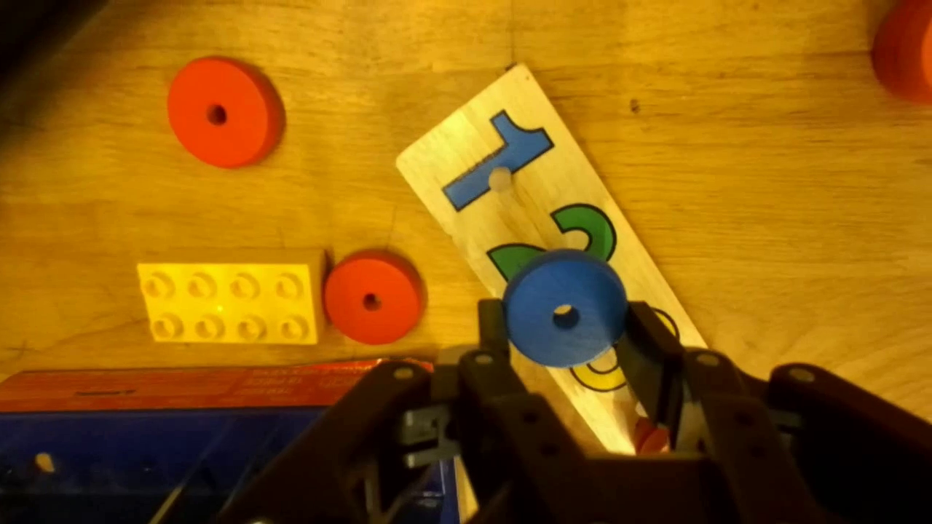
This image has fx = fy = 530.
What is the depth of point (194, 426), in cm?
19.4
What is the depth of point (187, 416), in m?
0.19
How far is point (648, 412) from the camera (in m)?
0.14
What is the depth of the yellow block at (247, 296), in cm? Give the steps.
Real span ≈ 6.3 cm
Opposite edges: (143, 296), (321, 296)
Span in pixels = 321 - 143 = 178 px
Distance from the camera = focal length × real span / span in pixels = 530 × 6.3 / 178 = 18.8 cm
